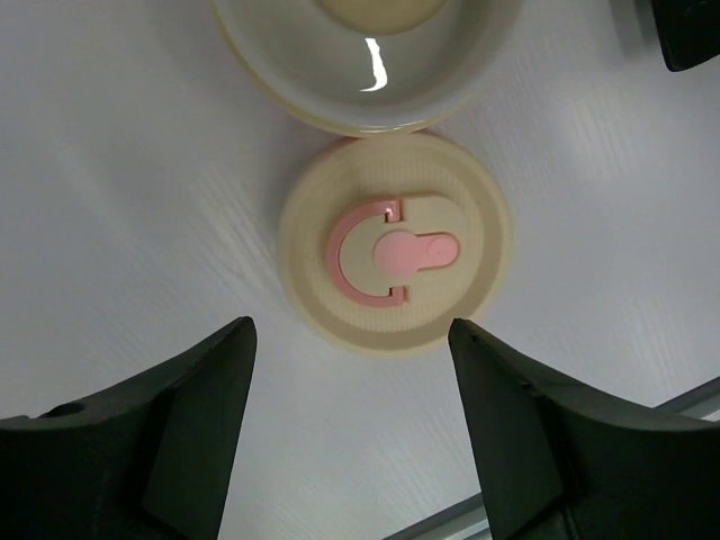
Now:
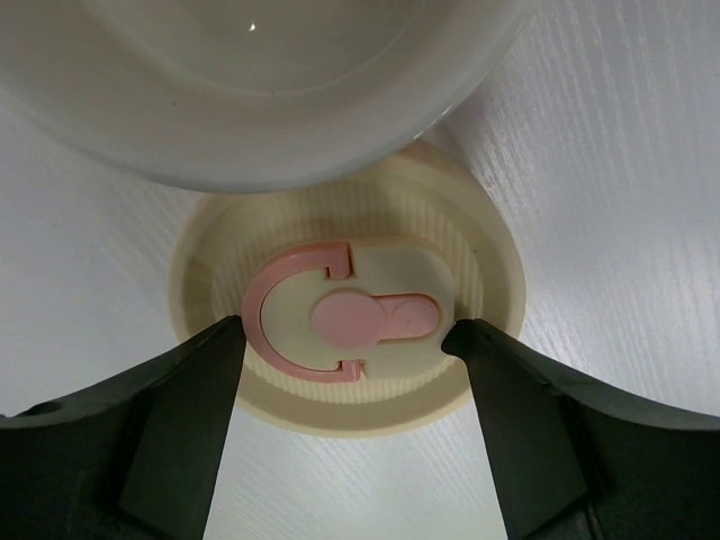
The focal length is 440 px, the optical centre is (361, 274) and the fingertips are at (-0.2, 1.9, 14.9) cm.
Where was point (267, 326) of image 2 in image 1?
[343, 261]
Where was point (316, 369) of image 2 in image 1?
[374, 295]
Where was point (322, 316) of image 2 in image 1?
[381, 250]
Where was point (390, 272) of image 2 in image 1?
[428, 217]
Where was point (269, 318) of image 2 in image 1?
[345, 254]
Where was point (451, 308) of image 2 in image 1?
[465, 244]
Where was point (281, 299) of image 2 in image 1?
[355, 238]
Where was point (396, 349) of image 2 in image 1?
[429, 275]
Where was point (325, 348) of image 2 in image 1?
[381, 277]
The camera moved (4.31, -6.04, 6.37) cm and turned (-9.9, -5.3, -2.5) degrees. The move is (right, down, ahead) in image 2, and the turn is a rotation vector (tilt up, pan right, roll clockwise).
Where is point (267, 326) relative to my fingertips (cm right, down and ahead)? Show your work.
Match in image 1: (343, 261)
Lens distortion: small
With the camera's turn undone = (343, 261) rotated by (9.9, 5.3, 2.5) degrees = (386, 184)
Disparity in y = 184 − 326 = -142 px
Pixels from centre = 184 − 274 = -90 px
Depth = (focal length × move down − pixels from centre × move ahead) ÷ disparity = (440 × (-6.04) − (-90) × 6.37) ÷ (-142) = (-2657.6 − (-573.3)) ÷ (-142) = -2084.3 ÷ (-142) = 14.7 cm
Right of the camera = (x − centre x) × depth ÷ focal length = (267 − 361) × 14.7 ÷ 440 = -3.1 cm
Down from the camera = (y − centre y) × depth ÷ focal length = (326 − 274) × 14.7 ÷ 440 = 1.7 cm
From the fingertips = (right, down, depth) − fingertips = (-3.1, 1.7, 14.7) − (-0.2, 1.9, 14.9) = (-2.9, -0.2, -0.2) cm
Between the fingers? maybe
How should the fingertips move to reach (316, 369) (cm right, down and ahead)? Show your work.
Match in image 1: (374, 295)
Lens distortion: small
With the camera's turn undone = (374, 295) rotated by (9.9, 5.3, 2.5) degrees = (416, 220)
Disparity in y = 220 − 369 = -149 px
Pixels from centre = 220 − 274 = -54 px
Depth = (focal length × move down − pixels from centre × move ahead) ÷ disparity = (440 × (-6.04) − (-54) × 6.37) ÷ (-149) = (-2657.6 − (-343.98)) ÷ (-149) = -2313.62 ÷ (-149) = 15.5 cm
Right of the camera = (x − centre x) × depth ÷ focal length = (316 − 361) × 15.5 ÷ 440 = -1.6 cm
Down from the camera = (y − centre y) × depth ÷ focal length = (369 − 274) × 15.5 ÷ 440 = 3.3 cm
From the fingertips = (right, down, depth) − fingertips = (-1.6, 3.3, 15.5) − (-0.2, 1.9, 14.9) = (-1.4, 1.4, 0.6) cm
Between the fingers? maybe
